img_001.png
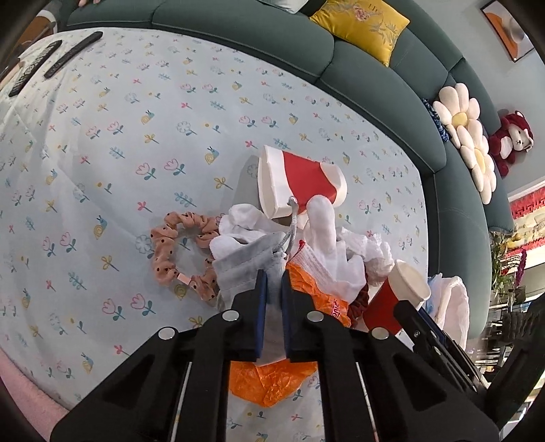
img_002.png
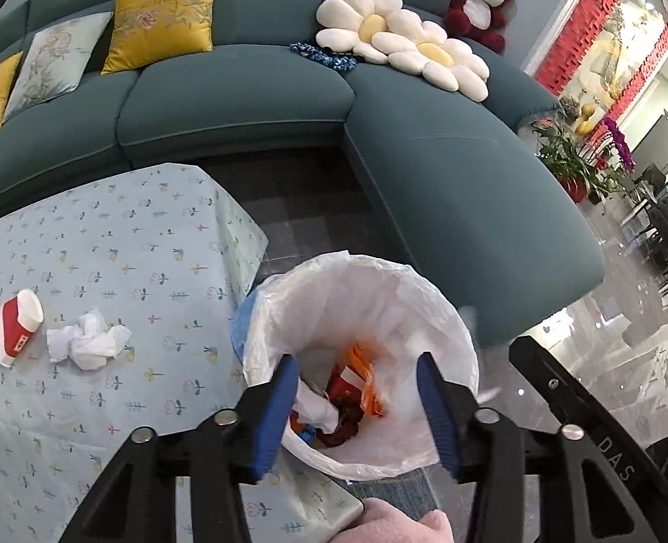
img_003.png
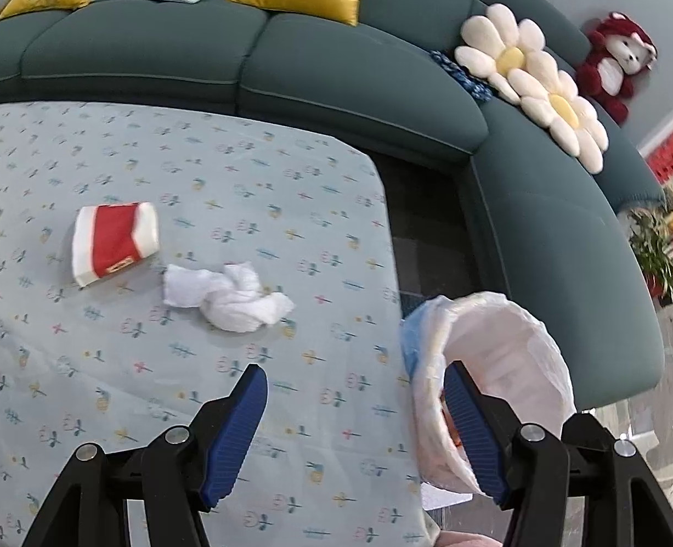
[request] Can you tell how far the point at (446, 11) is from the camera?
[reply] About 97.3 cm.
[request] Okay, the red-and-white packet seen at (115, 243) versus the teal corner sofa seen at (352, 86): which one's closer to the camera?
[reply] The red-and-white packet.
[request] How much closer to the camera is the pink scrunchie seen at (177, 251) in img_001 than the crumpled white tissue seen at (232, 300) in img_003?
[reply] 11.0 cm.
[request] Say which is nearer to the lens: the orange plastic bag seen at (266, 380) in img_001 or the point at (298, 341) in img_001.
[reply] The point at (298, 341) in img_001.
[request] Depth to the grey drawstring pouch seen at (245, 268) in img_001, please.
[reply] About 13.2 cm.
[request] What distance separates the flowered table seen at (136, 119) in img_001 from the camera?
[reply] About 18.3 cm.
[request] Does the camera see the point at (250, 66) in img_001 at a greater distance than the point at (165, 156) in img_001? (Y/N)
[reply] Y.
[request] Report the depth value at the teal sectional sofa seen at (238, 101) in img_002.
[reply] About 68.7 cm.
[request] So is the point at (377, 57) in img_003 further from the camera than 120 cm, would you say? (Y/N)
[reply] N.
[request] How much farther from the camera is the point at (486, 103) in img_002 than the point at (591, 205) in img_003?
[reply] 22.7 cm.
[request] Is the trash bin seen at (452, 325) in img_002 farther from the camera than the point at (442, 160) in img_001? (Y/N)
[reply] N.
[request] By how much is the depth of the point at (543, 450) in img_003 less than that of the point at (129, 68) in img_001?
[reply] 13.0 cm.
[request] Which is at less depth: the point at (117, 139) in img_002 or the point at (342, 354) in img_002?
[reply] The point at (342, 354) in img_002.
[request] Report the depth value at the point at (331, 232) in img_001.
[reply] About 17.6 cm.
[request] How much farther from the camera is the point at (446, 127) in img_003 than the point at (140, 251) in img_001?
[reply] 67.5 cm.
